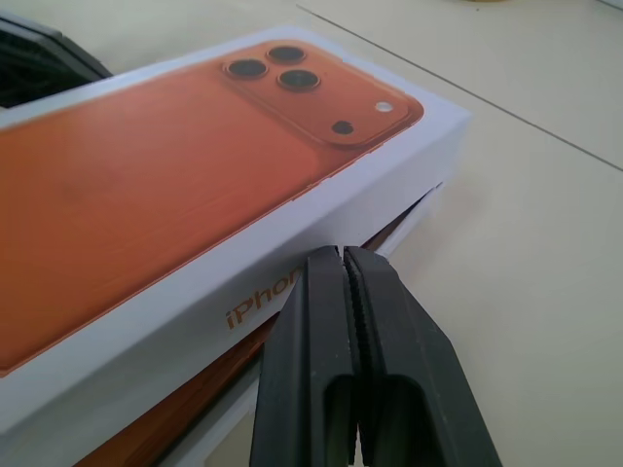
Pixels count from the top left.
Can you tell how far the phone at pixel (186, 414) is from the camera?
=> Approx. 9.0 cm
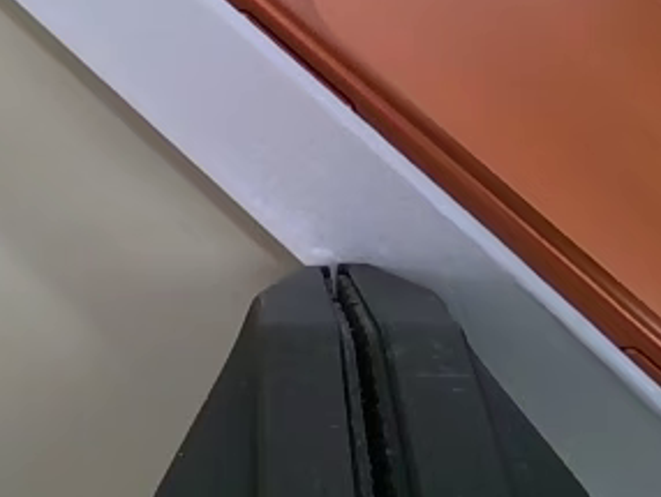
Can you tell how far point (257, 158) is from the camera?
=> Approx. 9.8 cm
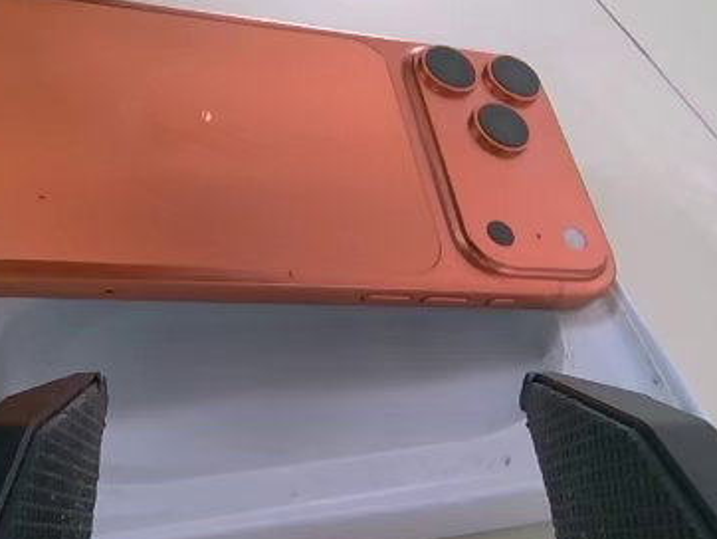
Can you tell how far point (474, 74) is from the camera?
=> Approx. 21.9 cm
